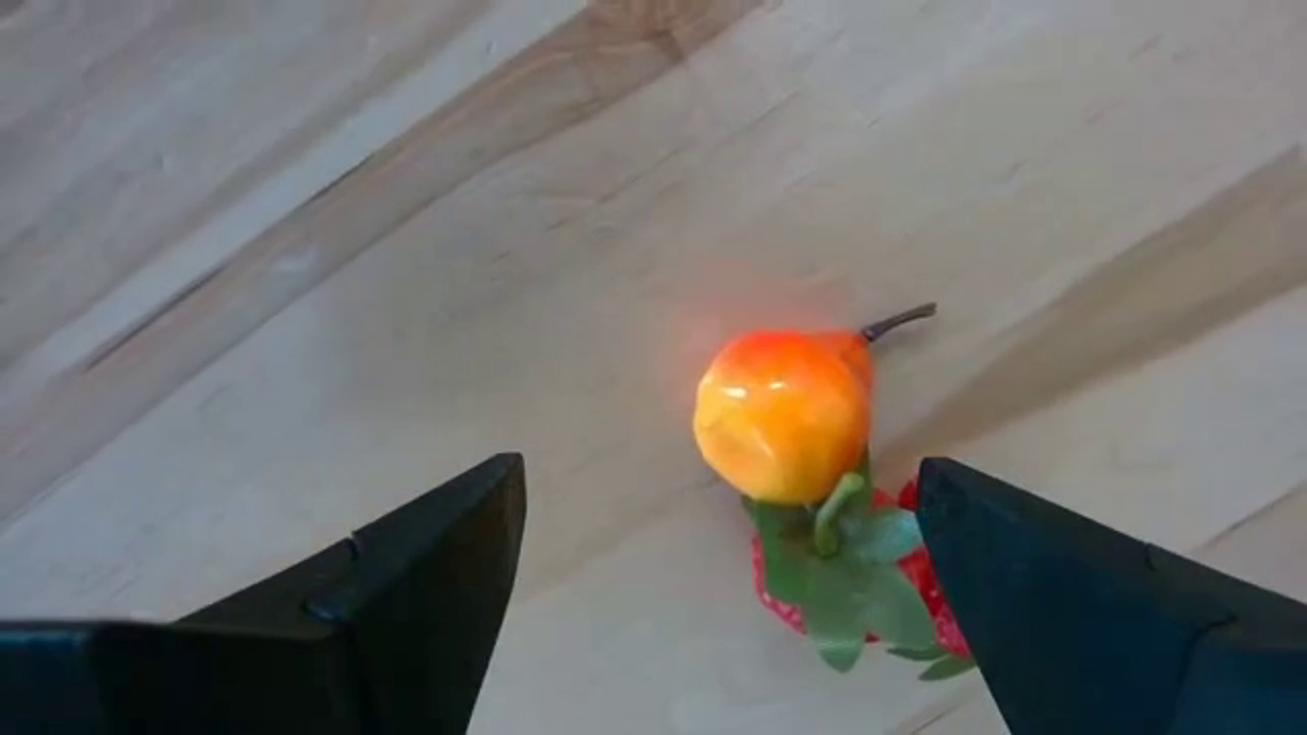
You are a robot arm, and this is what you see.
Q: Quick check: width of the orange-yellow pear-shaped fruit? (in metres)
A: Probably around 0.030 m.
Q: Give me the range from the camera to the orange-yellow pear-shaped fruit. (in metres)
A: 0.108 m, roughly.
